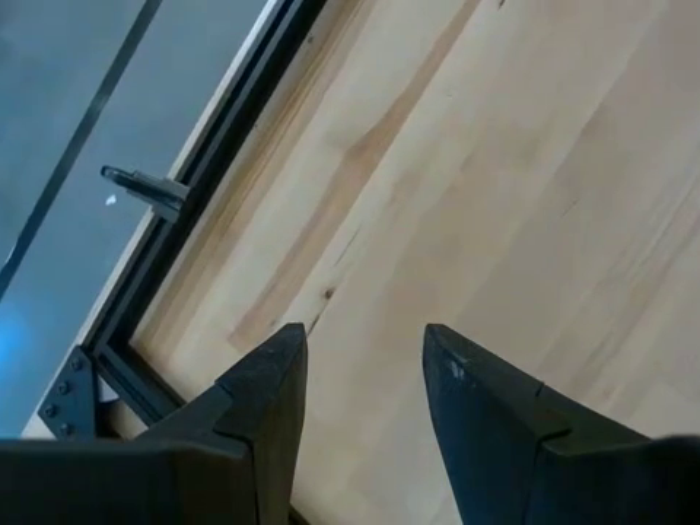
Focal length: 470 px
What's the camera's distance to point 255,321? 30 cm
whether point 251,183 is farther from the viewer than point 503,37 yes
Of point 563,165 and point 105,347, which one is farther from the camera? point 105,347
